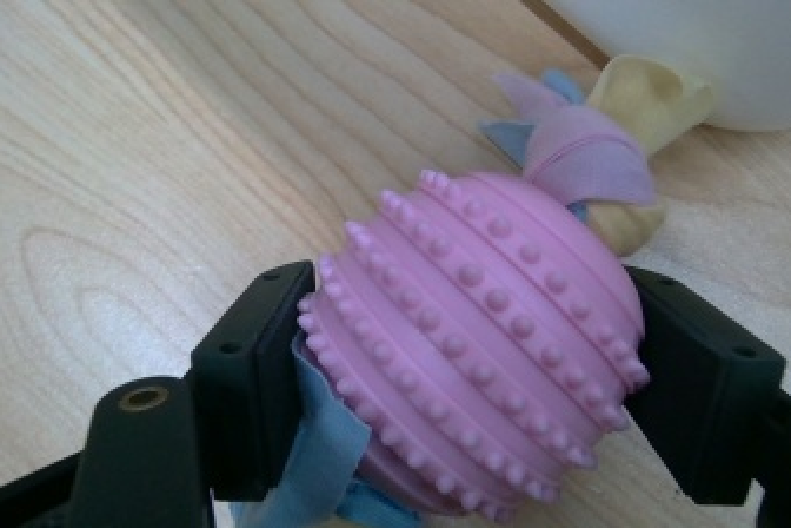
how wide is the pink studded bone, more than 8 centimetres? No.
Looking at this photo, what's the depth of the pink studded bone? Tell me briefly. The camera is 7.0 centimetres from the pink studded bone.
